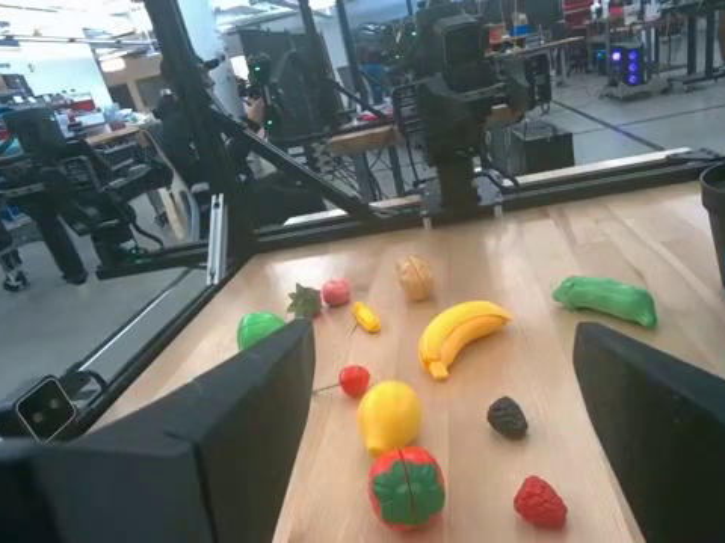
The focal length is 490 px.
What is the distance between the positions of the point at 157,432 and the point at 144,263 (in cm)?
89.9

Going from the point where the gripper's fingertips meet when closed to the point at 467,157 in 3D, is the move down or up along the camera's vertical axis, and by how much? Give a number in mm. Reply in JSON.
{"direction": "up", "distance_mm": 185}

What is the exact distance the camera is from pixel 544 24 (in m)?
4.395

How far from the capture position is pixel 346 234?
0.796m

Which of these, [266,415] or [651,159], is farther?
[651,159]

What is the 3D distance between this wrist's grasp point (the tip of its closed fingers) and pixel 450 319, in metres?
0.316

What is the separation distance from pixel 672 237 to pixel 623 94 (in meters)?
5.124

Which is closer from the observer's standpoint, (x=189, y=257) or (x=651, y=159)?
(x=651, y=159)

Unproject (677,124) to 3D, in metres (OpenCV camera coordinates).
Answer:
(2.452, -1.148, 3.599)

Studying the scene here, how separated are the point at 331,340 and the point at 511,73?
1.154 ft

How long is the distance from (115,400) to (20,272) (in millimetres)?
4894

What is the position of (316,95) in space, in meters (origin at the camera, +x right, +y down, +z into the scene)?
(-0.194, -0.759, 2.132)

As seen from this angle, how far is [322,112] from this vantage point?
2.148 meters

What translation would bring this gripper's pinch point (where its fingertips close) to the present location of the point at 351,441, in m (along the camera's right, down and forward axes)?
(-0.027, 0.105, 0.250)

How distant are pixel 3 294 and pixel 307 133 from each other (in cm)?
352.7

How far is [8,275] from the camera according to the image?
4.582 meters

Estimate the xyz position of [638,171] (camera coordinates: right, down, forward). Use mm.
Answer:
(424, -155, 718)

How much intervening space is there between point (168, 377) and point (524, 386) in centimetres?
35.5

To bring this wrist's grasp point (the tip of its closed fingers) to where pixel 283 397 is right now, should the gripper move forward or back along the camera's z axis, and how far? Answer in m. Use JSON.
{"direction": "back", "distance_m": 0.025}

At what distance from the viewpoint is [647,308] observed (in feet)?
1.255

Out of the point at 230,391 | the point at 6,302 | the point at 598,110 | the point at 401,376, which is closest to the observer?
the point at 230,391

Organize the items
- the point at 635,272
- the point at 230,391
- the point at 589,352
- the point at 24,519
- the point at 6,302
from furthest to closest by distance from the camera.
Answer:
the point at 6,302
the point at 635,272
the point at 589,352
the point at 230,391
the point at 24,519

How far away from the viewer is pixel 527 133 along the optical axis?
8.334 feet

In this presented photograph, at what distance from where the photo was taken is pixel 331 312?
0.562 metres

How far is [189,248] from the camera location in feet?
2.893

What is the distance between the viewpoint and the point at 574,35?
4456 millimetres
